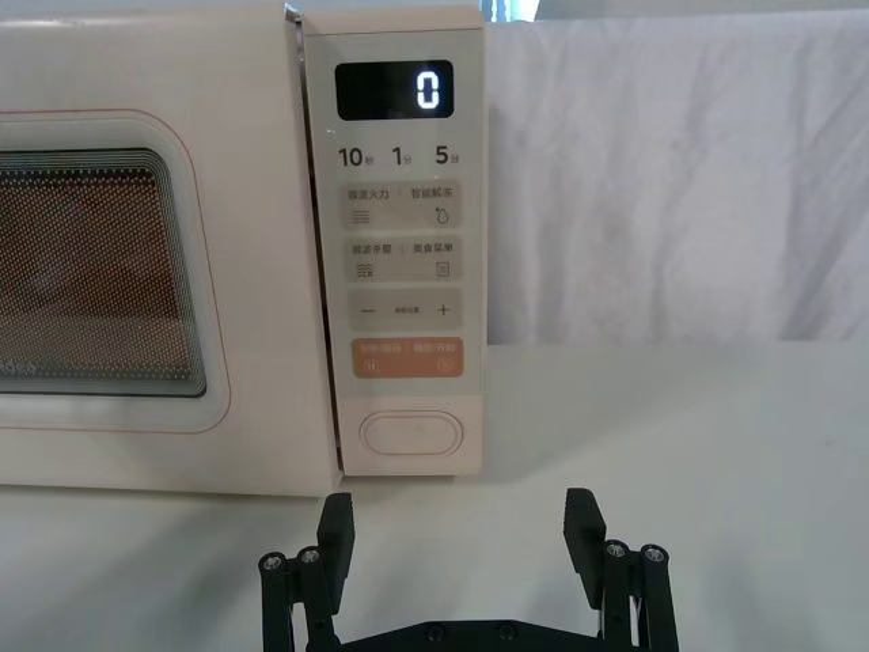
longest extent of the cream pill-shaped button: 56 mm
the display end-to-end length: 52 mm
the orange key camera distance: 280 mm
